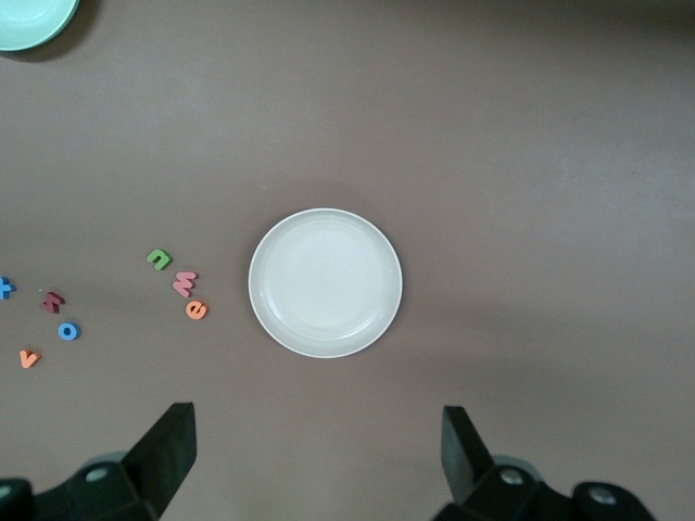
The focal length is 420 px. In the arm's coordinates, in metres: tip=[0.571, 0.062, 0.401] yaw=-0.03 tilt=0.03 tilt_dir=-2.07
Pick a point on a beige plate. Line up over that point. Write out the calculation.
Beige plate: pixel (324, 282)
Going straight down, the gripper lands at: (343, 264)
Error right in the picture ≈ -0.026 m
Error up in the picture ≈ -0.024 m
Picture right, in the arm's axes = (cos(yaw), sin(yaw)) = (cos(-0.03), sin(-0.03)) = (1.000, -0.030)
Picture up, in the arm's axes = (-sin(yaw), cos(yaw)) = (0.030, 1.000)
Move = error right × picture right + error up × picture up = -0.026 × (1.000, -0.030) + (-0.024) × (0.030, 1.000) = (-0.027, -0.023) m
Target = tip + move = (0.571, 0.062) + (-0.027, -0.023) = (0.544, 0.039) m
Length of the move = √((-0.027)² + (-0.023)²) = 0.035 m
Lined up before the move (within 0.02 m)? 0.035 ≥ 0.02, so no
